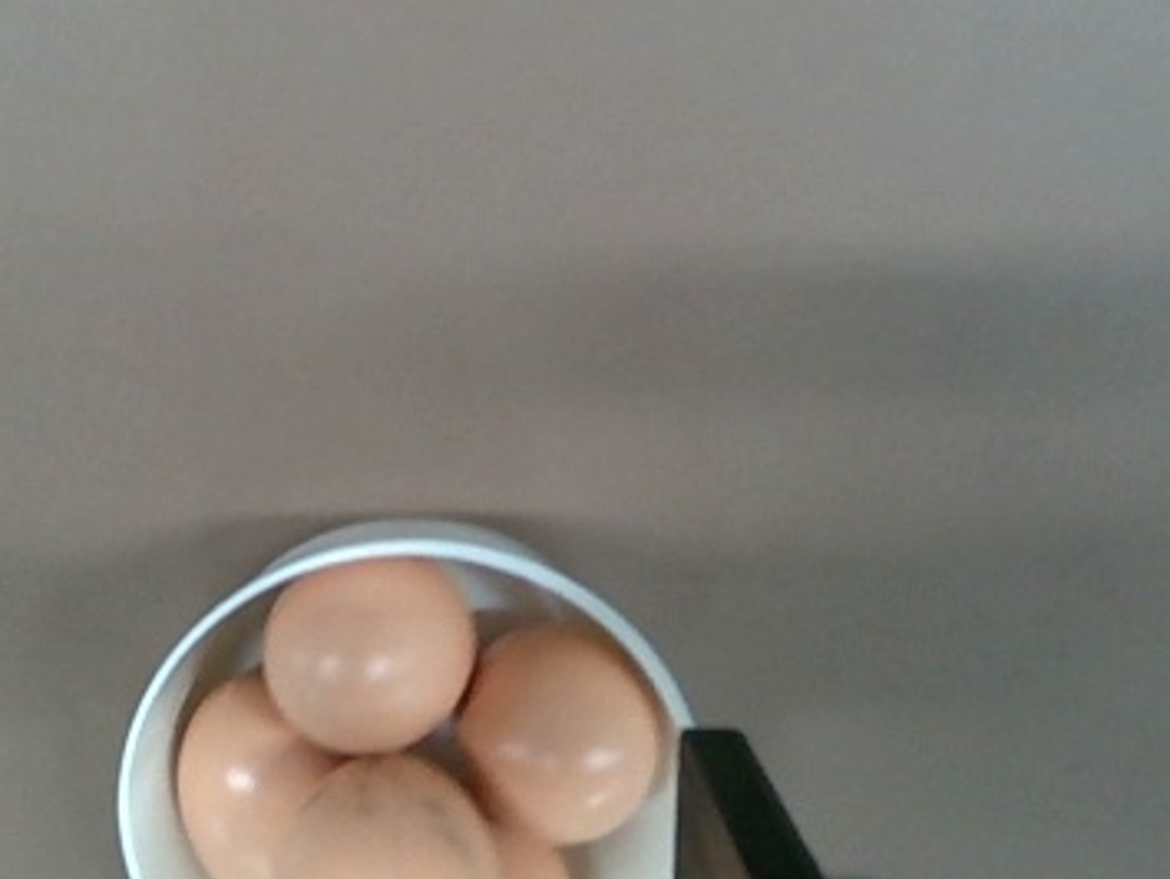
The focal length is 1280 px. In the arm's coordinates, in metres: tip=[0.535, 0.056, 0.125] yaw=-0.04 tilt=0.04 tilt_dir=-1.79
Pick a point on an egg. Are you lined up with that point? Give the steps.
Egg: pixel (368, 652)
Spot straight below the gripper: (348, 466)
Error right in the image ~ 0.005 m
Error up in the image ~ -0.022 m
Image right, in the arm's axes = (cos(yaw), sin(yaw)) = (cos(-0.04), sin(-0.04)) = (0.999, -0.040)
Image up, in the arm's axes = (-sin(yaw), cos(yaw)) = (0.040, 0.999)
Move = error right * image right + error up * image up = 0.005 * (0.999, -0.040) + (-0.022) * (0.040, 0.999) = (0.004, -0.022) m
Goal = tip + move = (0.535, 0.056) + (0.004, -0.022) = (0.539, 0.034) m
Distance to move = sqrt(0.004**2 + (-0.022)**2) = 0.022 m
Lined up (within 0.02 m)? 0.022 >= 0.02, so no
